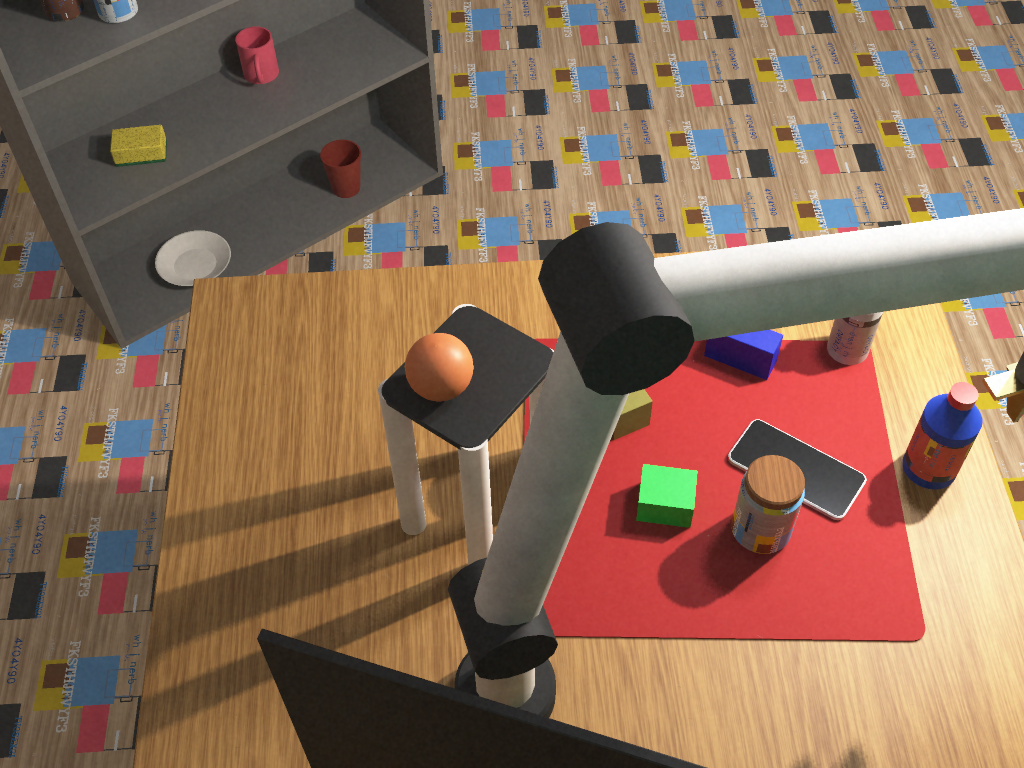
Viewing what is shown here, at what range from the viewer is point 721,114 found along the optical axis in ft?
9.384

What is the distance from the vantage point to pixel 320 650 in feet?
2.738

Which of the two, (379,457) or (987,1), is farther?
(987,1)

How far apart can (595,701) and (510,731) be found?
1.664ft

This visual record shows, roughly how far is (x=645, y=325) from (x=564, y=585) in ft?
2.131

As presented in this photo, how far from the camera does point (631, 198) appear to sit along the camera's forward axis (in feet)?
8.863

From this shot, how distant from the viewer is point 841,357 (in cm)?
156.5

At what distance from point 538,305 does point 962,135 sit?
5.237 ft

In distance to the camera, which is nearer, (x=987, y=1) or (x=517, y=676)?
(x=517, y=676)

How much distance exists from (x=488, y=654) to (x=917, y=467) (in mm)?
615

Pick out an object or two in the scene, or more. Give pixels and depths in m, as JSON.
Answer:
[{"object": "ball", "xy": [439, 367], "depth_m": 1.168}, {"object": "phone", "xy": [817, 466], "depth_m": 1.471}]

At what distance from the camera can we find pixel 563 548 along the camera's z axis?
3.426 feet

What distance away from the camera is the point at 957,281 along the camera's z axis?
897 millimetres

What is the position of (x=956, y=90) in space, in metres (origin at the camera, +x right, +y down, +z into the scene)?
(1.045, -0.690, 2.898)

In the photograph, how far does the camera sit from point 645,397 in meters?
1.483

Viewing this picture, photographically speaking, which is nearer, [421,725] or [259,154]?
[421,725]

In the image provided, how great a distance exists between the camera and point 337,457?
150.2cm

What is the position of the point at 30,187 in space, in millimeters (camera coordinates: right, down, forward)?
(-912, -372, 2334)
